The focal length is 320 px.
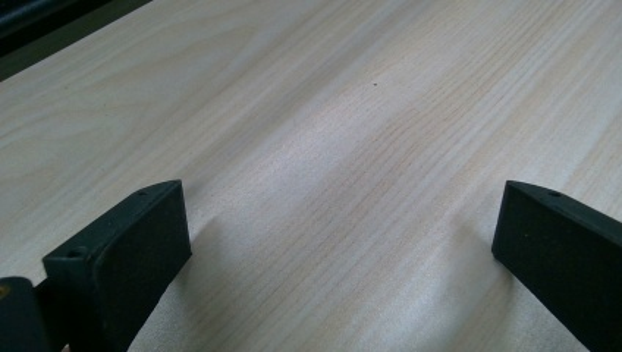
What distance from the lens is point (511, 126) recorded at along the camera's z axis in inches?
6.00

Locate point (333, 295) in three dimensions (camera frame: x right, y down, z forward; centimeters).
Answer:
(0.9, 4.6, 12.2)

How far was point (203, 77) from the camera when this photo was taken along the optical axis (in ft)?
0.595

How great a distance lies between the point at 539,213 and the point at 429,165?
6.8 cm

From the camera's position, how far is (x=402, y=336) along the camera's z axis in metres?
0.115

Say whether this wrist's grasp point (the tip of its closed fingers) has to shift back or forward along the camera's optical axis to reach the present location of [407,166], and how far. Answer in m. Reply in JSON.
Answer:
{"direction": "forward", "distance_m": 0.032}

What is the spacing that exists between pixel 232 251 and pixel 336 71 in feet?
0.362

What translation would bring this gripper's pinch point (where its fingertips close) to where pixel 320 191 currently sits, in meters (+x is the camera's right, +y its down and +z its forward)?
(-0.005, -0.001, 0.030)

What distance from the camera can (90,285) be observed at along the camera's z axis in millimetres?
61

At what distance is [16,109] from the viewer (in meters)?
0.179

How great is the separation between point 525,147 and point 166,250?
0.510 feet

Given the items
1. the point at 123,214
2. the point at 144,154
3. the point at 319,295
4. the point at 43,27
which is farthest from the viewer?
the point at 43,27

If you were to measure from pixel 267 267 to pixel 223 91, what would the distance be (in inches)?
3.95

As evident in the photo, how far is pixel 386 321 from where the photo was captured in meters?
0.117

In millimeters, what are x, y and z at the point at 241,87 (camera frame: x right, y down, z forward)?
(-39, -49, 175)

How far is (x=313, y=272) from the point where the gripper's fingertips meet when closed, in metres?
0.035

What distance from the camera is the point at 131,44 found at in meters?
0.199

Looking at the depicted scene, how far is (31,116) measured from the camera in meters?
0.177

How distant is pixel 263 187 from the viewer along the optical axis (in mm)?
146

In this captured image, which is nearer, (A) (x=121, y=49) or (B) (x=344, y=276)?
(B) (x=344, y=276)

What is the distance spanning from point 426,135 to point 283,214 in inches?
3.06

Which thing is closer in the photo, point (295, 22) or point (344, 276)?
point (344, 276)

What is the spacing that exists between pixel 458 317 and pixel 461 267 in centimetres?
1.9

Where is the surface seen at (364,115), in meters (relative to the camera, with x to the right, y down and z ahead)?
(0.027, -0.031, 0.161)

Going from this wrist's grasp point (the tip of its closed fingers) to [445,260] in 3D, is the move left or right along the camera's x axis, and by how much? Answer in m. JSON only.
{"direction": "right", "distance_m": 0.044}

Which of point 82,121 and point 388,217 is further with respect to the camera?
point 82,121

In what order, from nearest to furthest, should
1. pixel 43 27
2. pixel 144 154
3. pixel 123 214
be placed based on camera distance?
pixel 123 214
pixel 144 154
pixel 43 27
